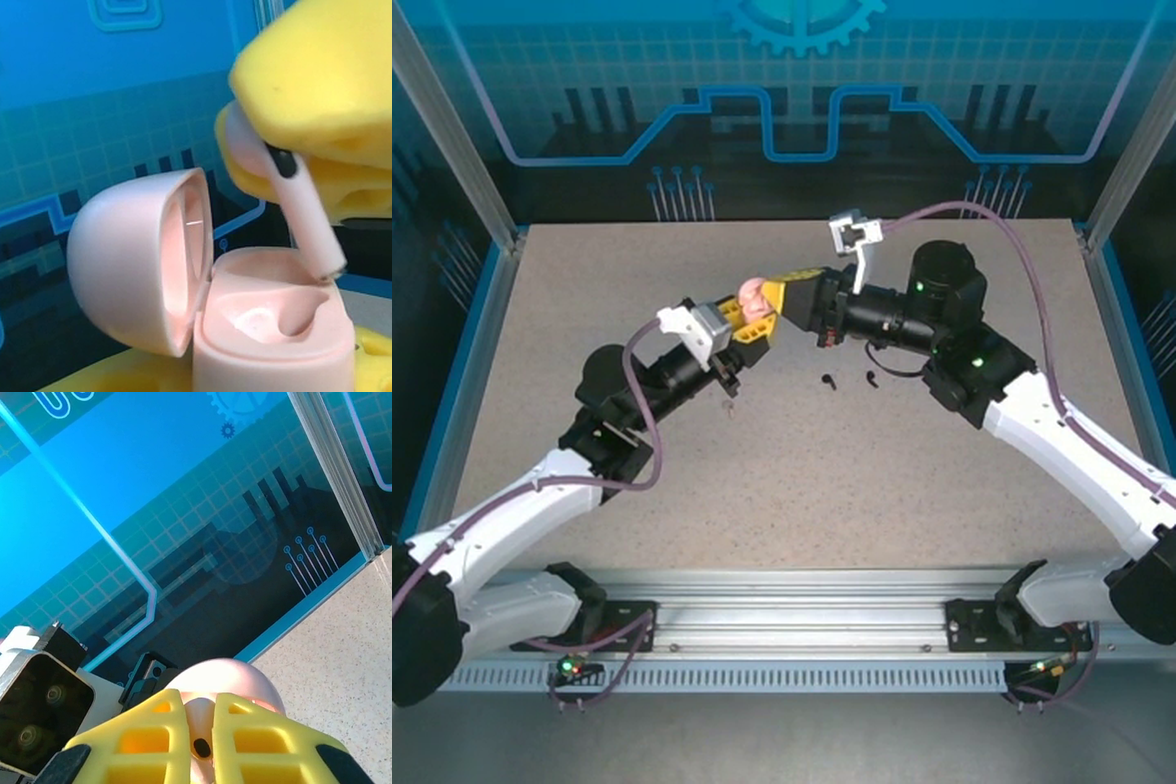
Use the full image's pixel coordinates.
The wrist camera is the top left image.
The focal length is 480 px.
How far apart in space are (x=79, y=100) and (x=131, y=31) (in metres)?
0.12

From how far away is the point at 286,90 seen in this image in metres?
0.07

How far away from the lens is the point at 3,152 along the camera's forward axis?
1.858ft

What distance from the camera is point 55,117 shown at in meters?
0.60

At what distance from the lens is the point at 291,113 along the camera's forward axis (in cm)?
6.6

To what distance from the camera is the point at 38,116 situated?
59.0 cm

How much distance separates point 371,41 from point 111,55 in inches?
24.45

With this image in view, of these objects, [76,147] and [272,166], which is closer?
[272,166]

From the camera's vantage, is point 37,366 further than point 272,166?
Yes

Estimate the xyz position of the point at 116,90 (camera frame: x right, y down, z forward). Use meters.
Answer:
(-0.104, -0.141, 0.655)

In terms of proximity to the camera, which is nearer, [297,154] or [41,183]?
[297,154]

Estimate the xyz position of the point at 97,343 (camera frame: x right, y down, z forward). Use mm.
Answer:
(-126, 193, 659)

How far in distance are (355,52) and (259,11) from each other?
0.81 m

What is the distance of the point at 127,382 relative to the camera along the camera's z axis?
7.3cm

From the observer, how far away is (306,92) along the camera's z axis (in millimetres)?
66

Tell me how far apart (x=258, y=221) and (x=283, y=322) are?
80.1 cm

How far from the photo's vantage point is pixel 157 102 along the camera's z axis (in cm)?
70.0
